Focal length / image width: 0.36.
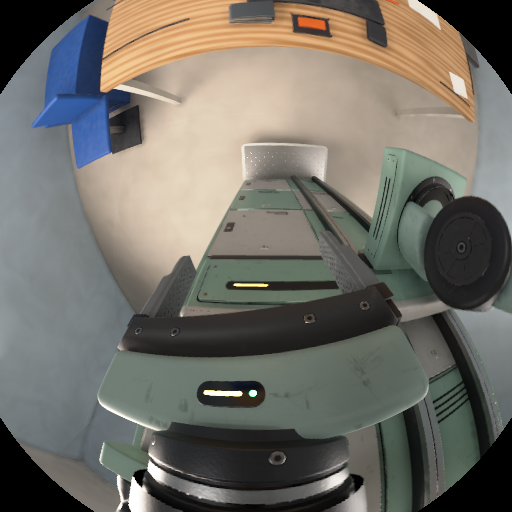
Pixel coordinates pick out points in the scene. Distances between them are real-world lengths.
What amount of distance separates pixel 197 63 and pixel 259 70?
482 millimetres

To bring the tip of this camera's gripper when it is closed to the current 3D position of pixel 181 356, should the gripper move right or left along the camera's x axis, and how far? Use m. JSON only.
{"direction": "left", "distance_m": 0.024}

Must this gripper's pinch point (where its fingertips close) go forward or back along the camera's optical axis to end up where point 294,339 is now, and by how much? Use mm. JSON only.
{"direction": "back", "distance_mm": 101}

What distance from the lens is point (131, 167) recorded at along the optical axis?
1.241 m

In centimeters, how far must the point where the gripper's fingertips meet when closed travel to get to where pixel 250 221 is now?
40.3

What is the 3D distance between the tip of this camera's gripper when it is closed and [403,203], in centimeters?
20.4

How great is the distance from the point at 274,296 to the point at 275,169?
1.113 meters

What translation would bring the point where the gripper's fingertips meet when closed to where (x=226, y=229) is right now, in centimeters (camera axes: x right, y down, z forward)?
(-8.0, -7.1, 34.5)

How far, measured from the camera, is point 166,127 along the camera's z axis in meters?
1.068

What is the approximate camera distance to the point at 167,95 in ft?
2.493

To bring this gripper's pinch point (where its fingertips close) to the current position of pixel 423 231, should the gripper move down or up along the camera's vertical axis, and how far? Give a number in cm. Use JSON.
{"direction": "up", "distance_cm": 2.7}

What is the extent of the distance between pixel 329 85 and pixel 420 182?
1.375 meters

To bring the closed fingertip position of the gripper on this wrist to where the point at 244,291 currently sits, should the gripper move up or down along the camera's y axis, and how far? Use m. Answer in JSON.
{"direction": "down", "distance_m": 0.044}

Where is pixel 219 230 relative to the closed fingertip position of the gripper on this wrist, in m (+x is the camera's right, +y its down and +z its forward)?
(-0.102, -0.070, 0.355)

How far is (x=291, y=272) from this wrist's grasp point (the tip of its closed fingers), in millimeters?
102

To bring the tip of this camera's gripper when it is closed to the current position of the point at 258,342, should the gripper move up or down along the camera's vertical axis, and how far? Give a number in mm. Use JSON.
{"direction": "down", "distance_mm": 29}

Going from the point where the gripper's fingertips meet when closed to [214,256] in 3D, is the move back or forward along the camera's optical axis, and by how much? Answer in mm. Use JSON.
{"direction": "forward", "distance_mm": 136}

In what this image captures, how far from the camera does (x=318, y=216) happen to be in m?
0.549

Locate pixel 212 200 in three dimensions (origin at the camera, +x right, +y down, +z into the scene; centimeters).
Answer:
(-35.8, -45.7, 142.7)

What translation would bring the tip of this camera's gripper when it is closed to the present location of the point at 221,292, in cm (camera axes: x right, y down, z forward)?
(-3.9, 4.6, 6.0)
